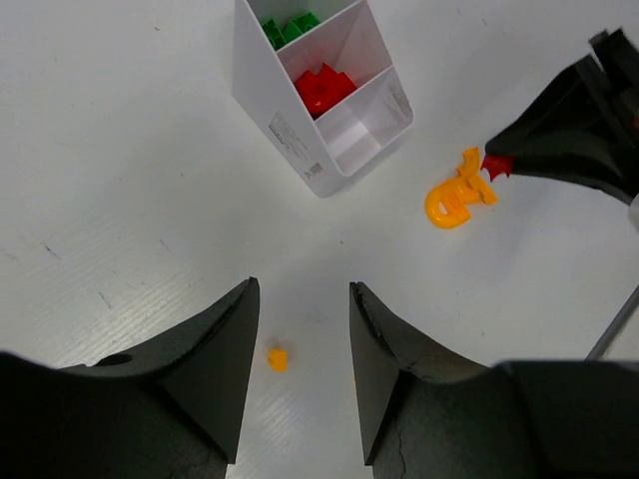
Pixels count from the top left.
Give me the direct distance from pixel column 293, row 213 to pixel column 216, row 319. Give it in inches. Roughly is fine.
Answer:
11
Give me the range from the camera to pixel column 292, row 309. Give it in inches. Roughly is fine.
Answer:
14
How far away from the viewer does pixel column 293, row 213 sit (inches)? Roughly is fine.
Answer:
15
Am I right that pixel column 228, row 74 is closer to the camera than pixel column 50, row 152, or not? Reply YES or NO.
Answer:
NO
How far into the scene is pixel column 257, row 157, counting from the camera (inches)? Roughly is fine.
Answer:
15
Estimate the camera's range to pixel column 309, row 165. Give it in inches. Roughly is fine.
Answer:
14
